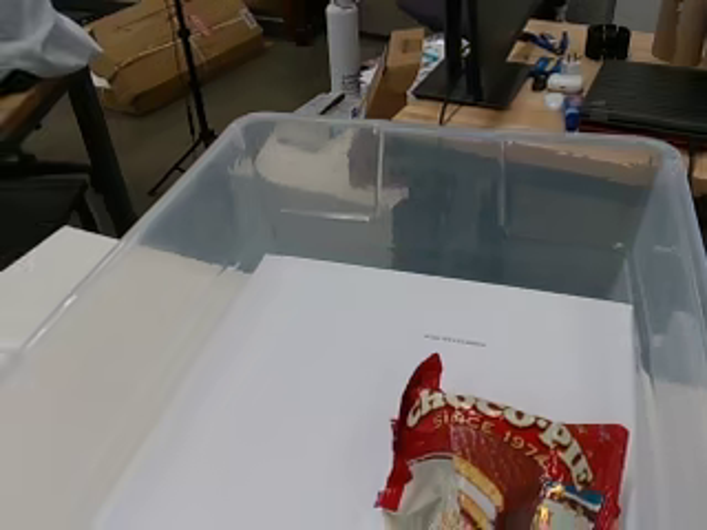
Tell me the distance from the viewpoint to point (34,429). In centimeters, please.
28 cm

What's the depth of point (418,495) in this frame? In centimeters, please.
25 cm

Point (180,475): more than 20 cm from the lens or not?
yes

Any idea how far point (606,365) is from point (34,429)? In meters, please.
0.26 m

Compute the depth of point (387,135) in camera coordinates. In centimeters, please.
44 cm

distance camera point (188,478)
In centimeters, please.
30 cm

